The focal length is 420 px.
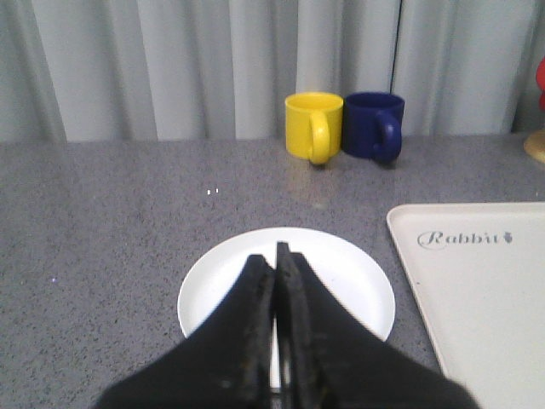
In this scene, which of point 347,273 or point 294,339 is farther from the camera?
point 347,273

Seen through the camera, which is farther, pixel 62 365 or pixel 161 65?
pixel 161 65

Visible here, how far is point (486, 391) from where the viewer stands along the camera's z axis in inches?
11.73

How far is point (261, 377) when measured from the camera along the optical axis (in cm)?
7.2

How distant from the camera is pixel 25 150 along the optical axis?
2.335 ft

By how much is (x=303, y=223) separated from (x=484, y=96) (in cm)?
39.5

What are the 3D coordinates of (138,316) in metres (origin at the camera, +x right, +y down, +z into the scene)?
(-0.121, 0.117, 0.375)

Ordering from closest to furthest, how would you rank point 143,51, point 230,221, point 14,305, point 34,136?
point 14,305
point 230,221
point 143,51
point 34,136

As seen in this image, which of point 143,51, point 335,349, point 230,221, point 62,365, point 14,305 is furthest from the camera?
point 143,51

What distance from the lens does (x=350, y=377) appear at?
0.204 ft

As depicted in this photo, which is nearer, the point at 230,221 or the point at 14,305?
the point at 14,305

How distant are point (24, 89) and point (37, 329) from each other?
0.486 m

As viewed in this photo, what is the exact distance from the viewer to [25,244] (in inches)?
18.71

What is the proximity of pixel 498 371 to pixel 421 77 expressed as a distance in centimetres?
46.9

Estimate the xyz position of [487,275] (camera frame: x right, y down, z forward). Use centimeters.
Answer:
(20.2, 8.5, 39.8)

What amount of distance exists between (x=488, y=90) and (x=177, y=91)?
19.59 inches

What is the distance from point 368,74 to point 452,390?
64.6 cm

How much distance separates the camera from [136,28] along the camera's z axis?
2.125 ft

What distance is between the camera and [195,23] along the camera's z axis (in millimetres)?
660

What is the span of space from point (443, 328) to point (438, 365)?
38 millimetres

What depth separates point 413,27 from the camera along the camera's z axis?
2.016 feet

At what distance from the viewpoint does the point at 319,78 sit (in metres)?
0.667

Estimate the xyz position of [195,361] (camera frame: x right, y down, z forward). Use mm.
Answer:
(-12, 28, 66)
